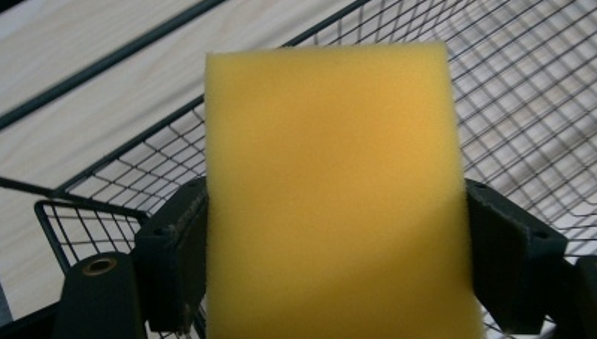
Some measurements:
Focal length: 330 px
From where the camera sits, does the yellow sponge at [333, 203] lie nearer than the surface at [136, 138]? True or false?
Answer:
True
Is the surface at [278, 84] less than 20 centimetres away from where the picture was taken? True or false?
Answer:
True
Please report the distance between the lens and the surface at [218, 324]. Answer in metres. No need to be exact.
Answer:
0.08 metres
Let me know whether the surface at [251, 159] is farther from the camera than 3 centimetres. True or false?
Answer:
True
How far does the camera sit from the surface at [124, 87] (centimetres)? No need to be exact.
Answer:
23 centimetres
